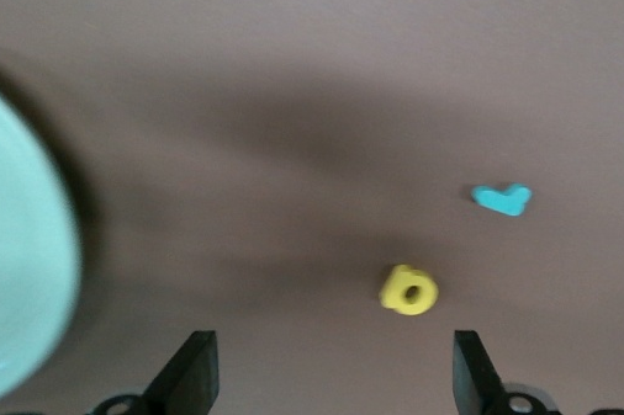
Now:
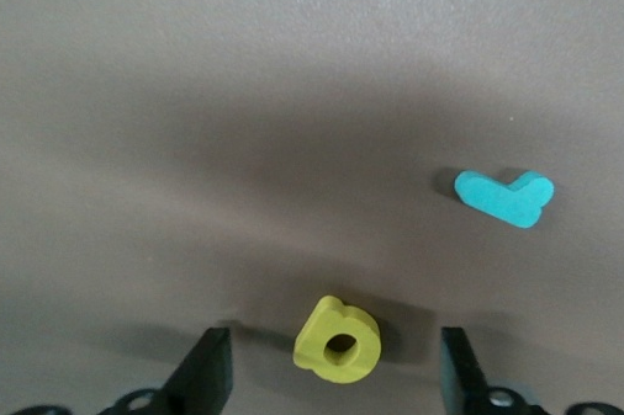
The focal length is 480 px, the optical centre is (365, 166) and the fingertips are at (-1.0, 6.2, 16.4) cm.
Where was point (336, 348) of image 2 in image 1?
[408, 294]
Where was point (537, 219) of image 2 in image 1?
[521, 211]
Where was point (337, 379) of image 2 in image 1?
[410, 313]
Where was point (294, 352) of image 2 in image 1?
[383, 298]
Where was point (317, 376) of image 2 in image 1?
[396, 312]
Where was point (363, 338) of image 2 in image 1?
[426, 287]
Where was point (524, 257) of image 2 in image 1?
[515, 233]
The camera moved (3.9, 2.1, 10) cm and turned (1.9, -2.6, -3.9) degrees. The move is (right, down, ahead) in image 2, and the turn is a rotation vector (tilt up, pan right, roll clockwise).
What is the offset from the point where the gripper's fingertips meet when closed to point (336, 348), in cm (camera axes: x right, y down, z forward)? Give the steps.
Same point in image 1: (408, 294)
Lens distortion: small
With the camera's turn undone = (408, 294) rotated by (-1.9, 2.6, 3.9) degrees = (421, 315)
Parallax in x = 421 - 336 = 85 px
Pixels from centre = 421 - 365 = 56 px
Depth = (focal length * move right - pixels from centre * move ahead) / parallax = (480 * 3.9 - 56 * 10) / 85 = (1872 - 560) / 85 = 1312 / 85 = 15.4 cm
Right of the camera = (x - centre x) * depth / focal length = (336 - 365) * 15.4 / 480 = -0.9 cm
Down from the camera = (y - centre y) * depth / focal length = (348 - 166) * 15.4 / 480 = 5.8 cm
From the fingertips = (right, down, depth) - fingertips = (-0.9, 5.8, 15.4) - (-1.0, 6.2, 16.4) = (0.1, -0.4, -1.0) cm
Would closing now pinch that exact spot? yes
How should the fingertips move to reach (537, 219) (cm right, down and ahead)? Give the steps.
Same point in image 1: (521, 211)
Lens distortion: small
With the camera's turn undone = (521, 211) rotated by (-1.9, 2.6, 3.9) degrees = (542, 239)
Parallax in y = 239 - 219 = 20 px
Pixels from centre = 239 - 166 = 73 px
Depth = (focal length * move down - pixels from centre * move ahead) / parallax = (480 * 2.1 - 73 * 10) / 20 = (1008 - 730) / 20 = 278 / 20 = 13.9 cm
Right of the camera = (x - centre x) * depth / focal length = (537 - 365) * 13.9 / 480 = 5.0 cm
Down from the camera = (y - centre y) * depth / focal length = (219 - 166) * 13.9 / 480 = 1.5 cm
From the fingertips = (right, down, depth) - fingertips = (5.0, 1.5, 13.9) - (-1.0, 6.2, 16.4) = (6.0, -4.7, -2.5) cm
Would closing now pinch that exact spot? no
